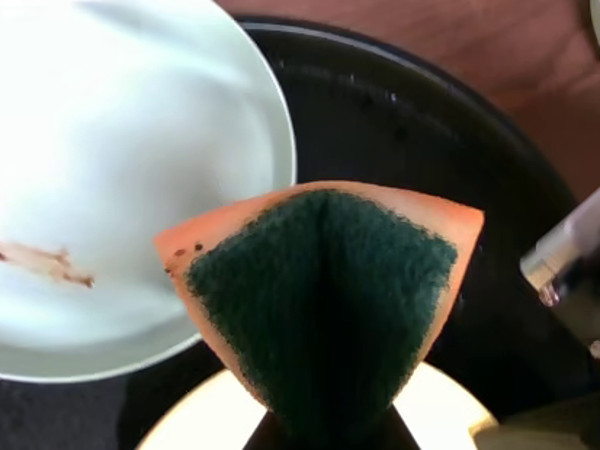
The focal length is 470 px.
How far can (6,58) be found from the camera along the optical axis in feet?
0.737

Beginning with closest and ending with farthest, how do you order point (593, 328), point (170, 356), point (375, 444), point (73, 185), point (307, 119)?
point (375, 444) < point (593, 328) < point (170, 356) < point (73, 185) < point (307, 119)

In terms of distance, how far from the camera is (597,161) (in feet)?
0.856

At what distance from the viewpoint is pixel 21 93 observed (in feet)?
0.742

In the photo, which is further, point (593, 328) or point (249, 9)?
point (249, 9)

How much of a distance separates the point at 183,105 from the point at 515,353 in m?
0.205

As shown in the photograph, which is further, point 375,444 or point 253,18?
point 253,18

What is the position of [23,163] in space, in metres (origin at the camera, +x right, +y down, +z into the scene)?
(-0.125, -0.028, 0.222)

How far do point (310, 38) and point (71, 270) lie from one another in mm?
160

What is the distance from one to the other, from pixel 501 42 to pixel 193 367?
254 millimetres

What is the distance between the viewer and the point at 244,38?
0.738 ft

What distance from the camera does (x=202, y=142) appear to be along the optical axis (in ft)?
0.766

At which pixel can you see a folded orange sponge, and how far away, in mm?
[326, 301], 72 mm

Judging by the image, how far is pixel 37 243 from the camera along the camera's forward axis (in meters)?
0.215

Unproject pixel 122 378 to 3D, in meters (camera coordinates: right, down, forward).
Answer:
(-0.077, 0.067, 0.210)

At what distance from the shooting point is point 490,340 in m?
0.227

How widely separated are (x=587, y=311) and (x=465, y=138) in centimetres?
14.9

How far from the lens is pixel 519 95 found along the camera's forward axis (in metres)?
0.270
